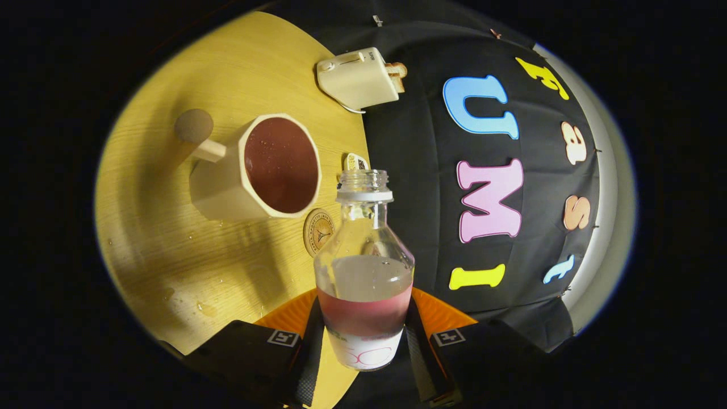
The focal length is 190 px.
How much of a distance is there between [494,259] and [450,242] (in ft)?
0.786

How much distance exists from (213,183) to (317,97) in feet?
1.228

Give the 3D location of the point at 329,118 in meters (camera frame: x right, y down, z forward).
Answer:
(-0.093, -0.249, 0.375)

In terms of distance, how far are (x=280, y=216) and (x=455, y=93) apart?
0.751 metres

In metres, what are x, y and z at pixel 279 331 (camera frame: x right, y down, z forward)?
(-0.045, 0.068, 0.066)

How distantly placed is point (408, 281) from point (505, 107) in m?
0.803

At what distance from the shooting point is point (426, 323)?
0.084 meters

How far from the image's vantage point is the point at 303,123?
0.284 meters

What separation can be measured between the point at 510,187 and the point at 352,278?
720 mm

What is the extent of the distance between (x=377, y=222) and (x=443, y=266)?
0.716 metres

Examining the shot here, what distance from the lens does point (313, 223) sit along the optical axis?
0.828 ft

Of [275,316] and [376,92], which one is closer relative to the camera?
[275,316]

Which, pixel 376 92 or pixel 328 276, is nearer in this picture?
pixel 328 276

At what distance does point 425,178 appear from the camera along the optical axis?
623 millimetres

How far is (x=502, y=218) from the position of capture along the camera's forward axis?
1.916ft

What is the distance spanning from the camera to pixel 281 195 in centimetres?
13.7

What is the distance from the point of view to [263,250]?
17.6 cm

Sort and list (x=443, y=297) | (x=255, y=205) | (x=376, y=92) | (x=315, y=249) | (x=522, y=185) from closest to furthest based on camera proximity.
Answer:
1. (x=255, y=205)
2. (x=315, y=249)
3. (x=376, y=92)
4. (x=522, y=185)
5. (x=443, y=297)

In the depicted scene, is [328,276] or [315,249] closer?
[328,276]

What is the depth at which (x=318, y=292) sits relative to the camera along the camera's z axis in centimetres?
10.0

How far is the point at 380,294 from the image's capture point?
8.6 centimetres

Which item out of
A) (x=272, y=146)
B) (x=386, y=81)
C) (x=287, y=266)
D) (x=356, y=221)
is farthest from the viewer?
(x=386, y=81)

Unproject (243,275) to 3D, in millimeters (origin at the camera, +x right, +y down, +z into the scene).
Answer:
(-126, 73, 145)
